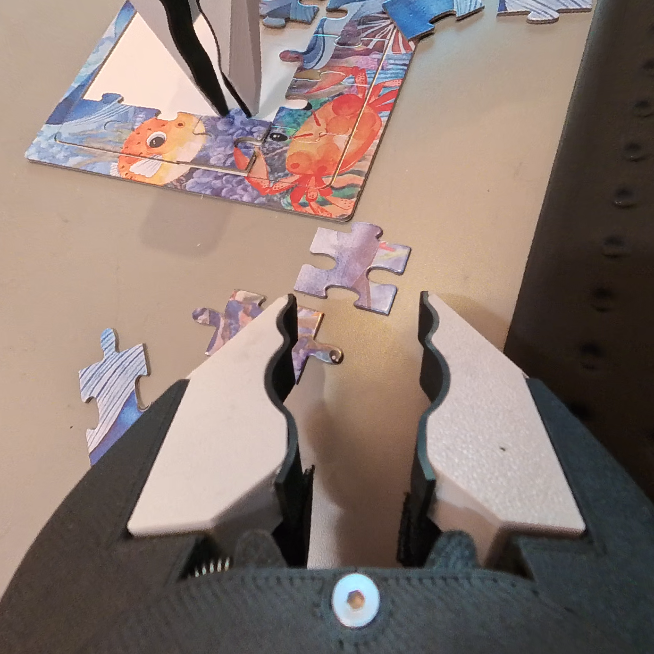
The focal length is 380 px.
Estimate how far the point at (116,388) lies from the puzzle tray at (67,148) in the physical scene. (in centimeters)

16 centimeters

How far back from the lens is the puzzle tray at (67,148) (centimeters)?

25 centimeters

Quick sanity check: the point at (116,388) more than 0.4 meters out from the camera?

no

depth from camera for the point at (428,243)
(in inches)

7 inches

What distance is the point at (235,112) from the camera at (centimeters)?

23 centimeters

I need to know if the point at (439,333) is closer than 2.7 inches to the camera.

no

